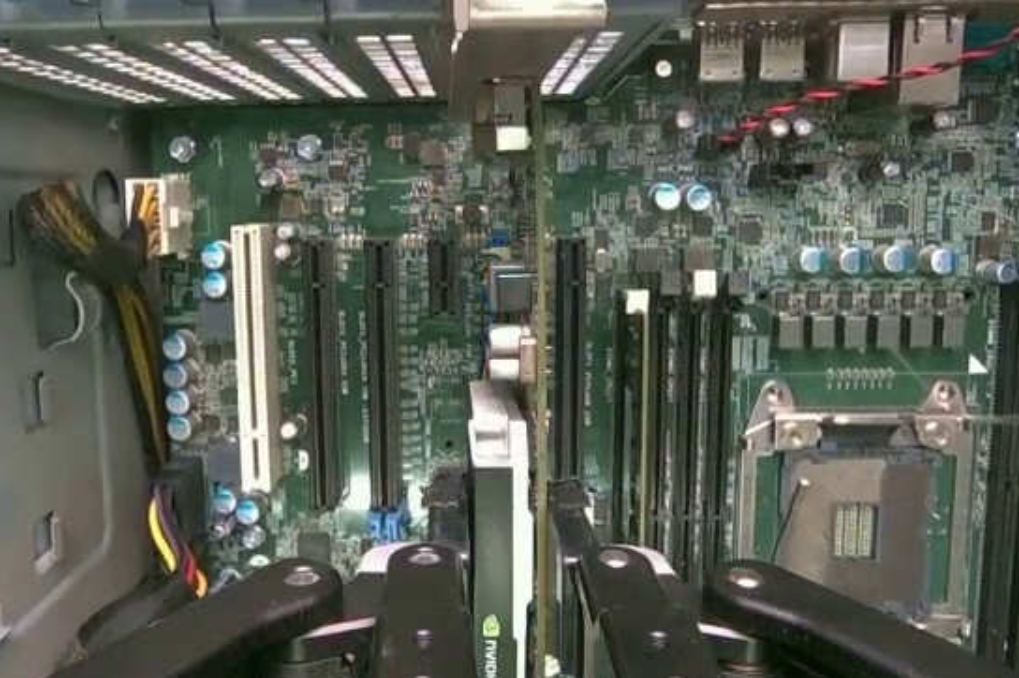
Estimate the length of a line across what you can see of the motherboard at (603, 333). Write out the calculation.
Physical span ~ 27.8 cm
Edge pixels: (164, 315), (999, 350)
Apparent span = sqrt((999 - 164)**2 + (350 - 315)**2) = 836 px
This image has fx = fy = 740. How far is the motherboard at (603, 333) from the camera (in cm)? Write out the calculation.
Depth = focal length * physical span / apparent span = 740 * 27.8 / 836 = 24.6 cm
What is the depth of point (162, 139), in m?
0.241
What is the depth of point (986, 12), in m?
0.203
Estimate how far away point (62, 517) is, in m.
0.202
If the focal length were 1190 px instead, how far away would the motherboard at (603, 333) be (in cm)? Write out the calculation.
Depth = focal length * physical span / apparent span = 1190 * 27.8 / 836 = 39.6 cm
